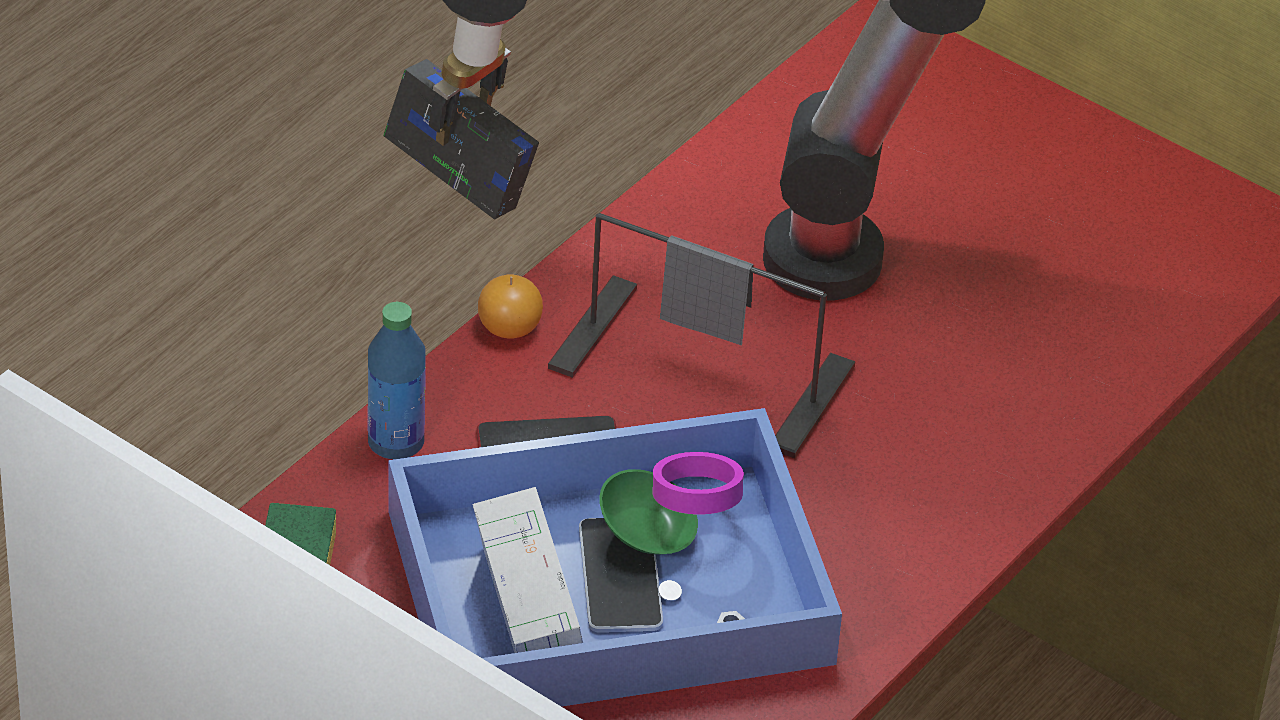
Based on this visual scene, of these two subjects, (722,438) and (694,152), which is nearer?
(722,438)

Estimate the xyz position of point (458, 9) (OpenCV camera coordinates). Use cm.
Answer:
(-19.0, -36.8, 453.4)

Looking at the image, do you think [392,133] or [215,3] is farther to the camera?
[215,3]

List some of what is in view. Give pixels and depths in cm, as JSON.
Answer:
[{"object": "bottle", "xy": [396, 386], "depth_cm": 446.9}, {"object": "phone", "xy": [618, 582], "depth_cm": 441.1}]

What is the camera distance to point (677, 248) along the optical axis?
4557mm

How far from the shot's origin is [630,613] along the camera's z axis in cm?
438.1

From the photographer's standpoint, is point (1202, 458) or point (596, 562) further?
point (1202, 458)

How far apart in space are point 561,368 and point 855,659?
504 mm

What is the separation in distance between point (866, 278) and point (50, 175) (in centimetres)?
181.4

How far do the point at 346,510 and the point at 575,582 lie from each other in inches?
10.13

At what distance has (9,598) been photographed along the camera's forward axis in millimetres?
5582

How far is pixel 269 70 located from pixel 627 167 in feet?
1.846

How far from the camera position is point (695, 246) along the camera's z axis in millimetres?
4551

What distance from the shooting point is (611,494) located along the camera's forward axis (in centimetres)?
446.0

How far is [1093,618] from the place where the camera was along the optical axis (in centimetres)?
552.3

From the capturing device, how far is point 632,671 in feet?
14.072

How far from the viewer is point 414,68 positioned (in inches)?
187.16

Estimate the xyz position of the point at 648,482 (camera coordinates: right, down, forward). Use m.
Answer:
(0.009, 0.127, 4.484)
